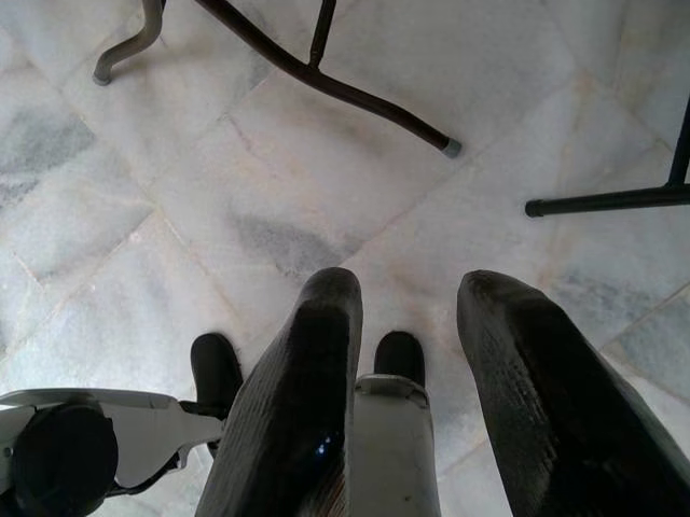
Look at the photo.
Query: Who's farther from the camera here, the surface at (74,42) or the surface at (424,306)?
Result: Probably the surface at (74,42).
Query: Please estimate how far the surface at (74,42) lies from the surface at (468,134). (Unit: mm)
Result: Somewhere around 737 mm.
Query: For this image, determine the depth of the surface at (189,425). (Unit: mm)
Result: Around 486 mm.
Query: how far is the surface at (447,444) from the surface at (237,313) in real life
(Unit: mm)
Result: Straight line: 364 mm.
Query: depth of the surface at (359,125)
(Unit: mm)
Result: Roughly 683 mm.
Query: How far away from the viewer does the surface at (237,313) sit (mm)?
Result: Somewhere near 679 mm.
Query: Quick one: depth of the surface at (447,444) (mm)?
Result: Roughly 612 mm from the viewpoint.
